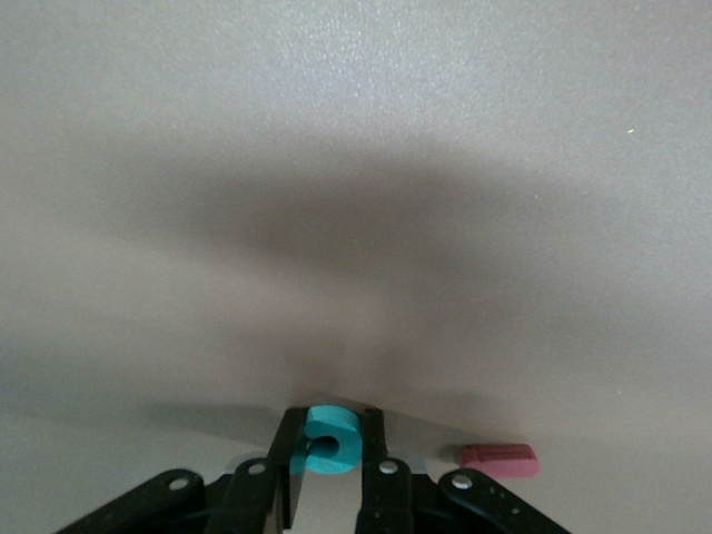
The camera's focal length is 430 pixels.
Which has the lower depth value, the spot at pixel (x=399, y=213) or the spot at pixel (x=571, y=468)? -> spot at pixel (x=399, y=213)
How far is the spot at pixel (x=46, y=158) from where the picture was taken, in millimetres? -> 128
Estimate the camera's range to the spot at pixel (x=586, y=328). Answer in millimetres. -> 142
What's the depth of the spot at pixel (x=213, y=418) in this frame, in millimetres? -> 157
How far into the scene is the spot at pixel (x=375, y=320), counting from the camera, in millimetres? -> 143
